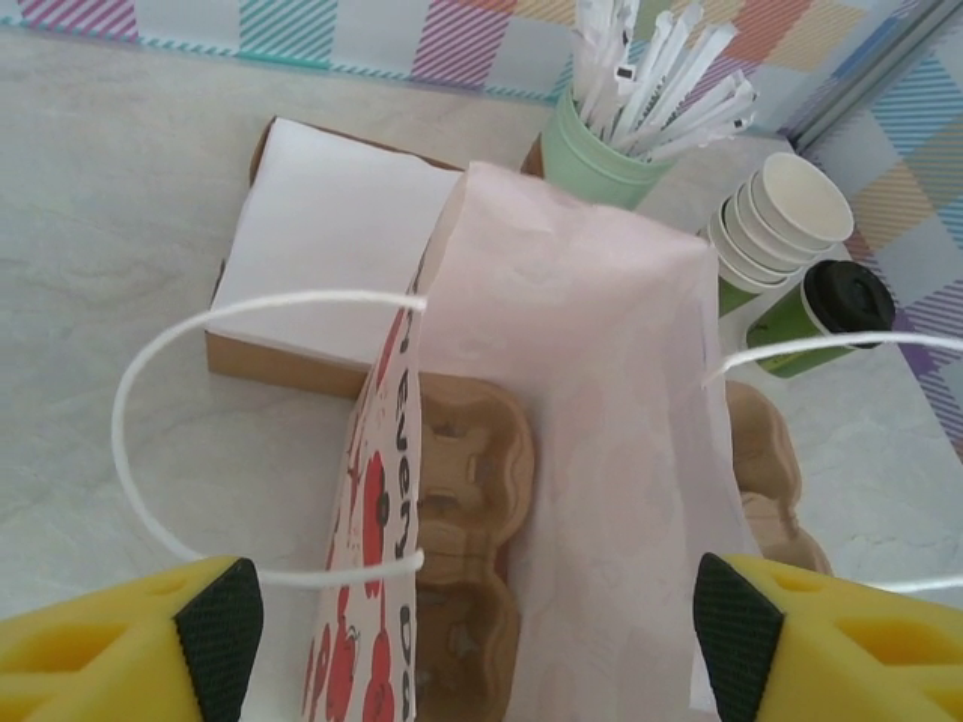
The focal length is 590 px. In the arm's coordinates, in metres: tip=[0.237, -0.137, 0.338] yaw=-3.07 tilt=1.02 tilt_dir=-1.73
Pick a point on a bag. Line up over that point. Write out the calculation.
Bag: pixel (574, 304)
Spot straight below the gripper: (290, 669)
Gap right in the picture ≈ 0.096 m
Gap up in the picture ≈ 0.155 m
Picture right, in the arm's axes = (cos(yaw), sin(yaw)) = (cos(-3.07), sin(-3.07)) = (-0.997, -0.072)
Picture up, in the arm's axes = (-sin(yaw), cos(yaw)) = (0.072, -0.997)
Move = gap right × picture right + gap up × picture up = 0.096 × (-0.997, -0.072) + 0.155 × (0.072, -0.997) = (-0.085, -0.161) m
Goal = tip + move = (0.237, -0.137) + (-0.085, -0.161) = (0.152, -0.298) m
Distance to move = √((-0.085)² + (-0.161)²) = 0.182 m
Lined up before moving (within 0.02 m)? 0.182 ≥ 0.02, so no
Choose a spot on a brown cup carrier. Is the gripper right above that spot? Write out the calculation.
Brown cup carrier: pixel (476, 435)
Spot straight below the gripper: (290, 669)
Gap right in the picture ≈ 0.096 m
Gap up in the picture ≈ 0.140 m
Picture right, in the arm's axes = (cos(yaw), sin(yaw)) = (cos(-3.07), sin(-3.07)) = (-0.997, -0.072)
Picture up, in the arm's axes = (-sin(yaw), cos(yaw)) = (0.072, -0.997)
Move = gap right × picture right + gap up × picture up = 0.096 × (-0.997, -0.072) + 0.140 × (0.072, -0.997) = (-0.086, -0.146) m
Goal = tip + move = (0.237, -0.137) + (-0.086, -0.146) = (0.151, -0.283) m
Distance to move = √((-0.086)² + (-0.146)²) = 0.169 m
Lined up (within 0.02 m)? 0.169 ≥ 0.02, so no
